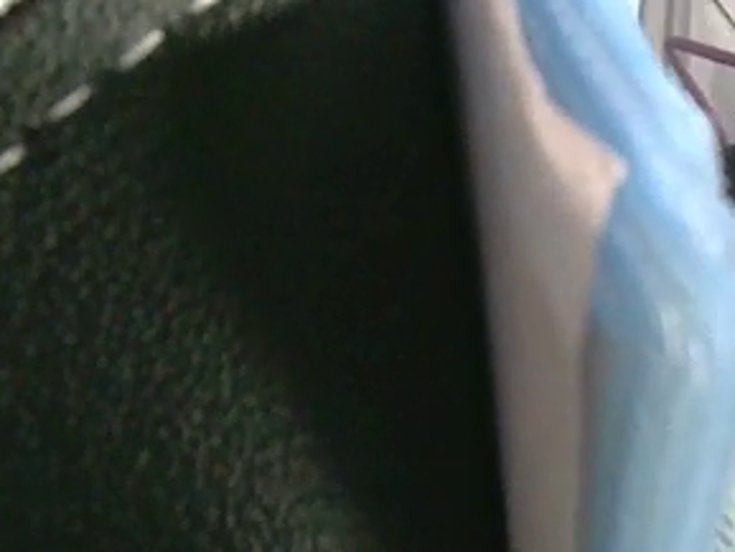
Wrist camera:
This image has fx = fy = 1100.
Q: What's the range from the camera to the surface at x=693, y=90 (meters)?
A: It's roughly 0.657m from the lens.
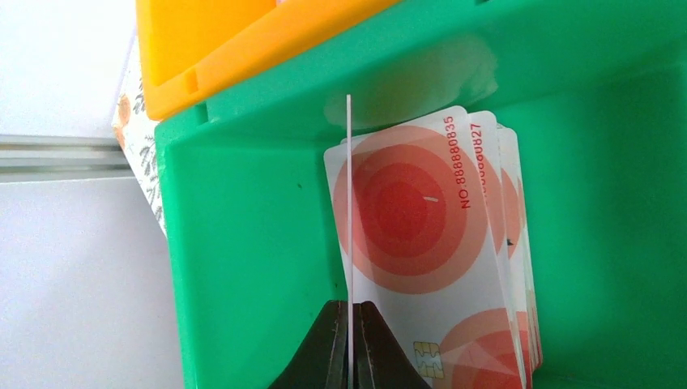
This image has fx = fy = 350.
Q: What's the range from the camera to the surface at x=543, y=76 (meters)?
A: It's roughly 0.094m from the lens.
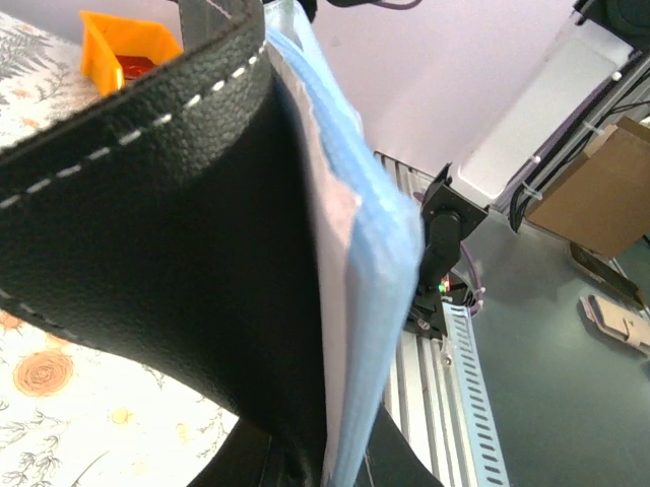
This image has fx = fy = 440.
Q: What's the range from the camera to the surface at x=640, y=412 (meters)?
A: It's roughly 0.613m from the lens.
